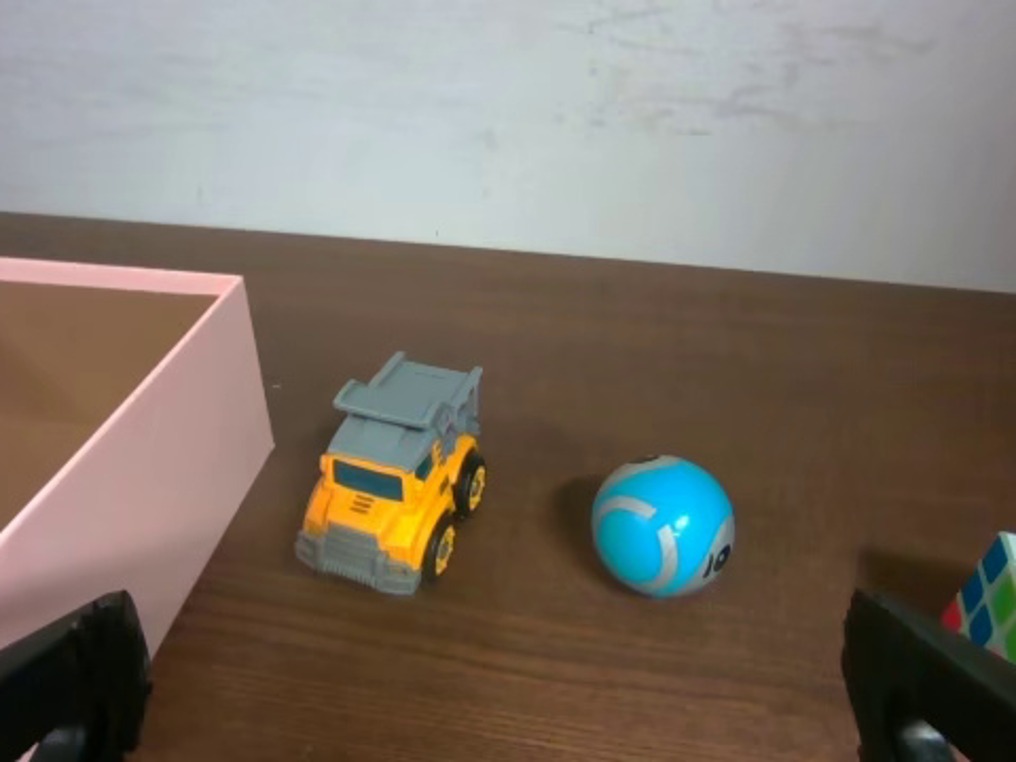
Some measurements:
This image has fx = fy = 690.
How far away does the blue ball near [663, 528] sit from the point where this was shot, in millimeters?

I'd estimate 272 mm.

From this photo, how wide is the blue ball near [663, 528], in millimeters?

I'd estimate 57 mm.

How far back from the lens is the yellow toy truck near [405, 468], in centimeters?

I'd say 27.5 cm.

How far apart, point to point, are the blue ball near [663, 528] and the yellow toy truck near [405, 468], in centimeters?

Looks like 10.5 cm.

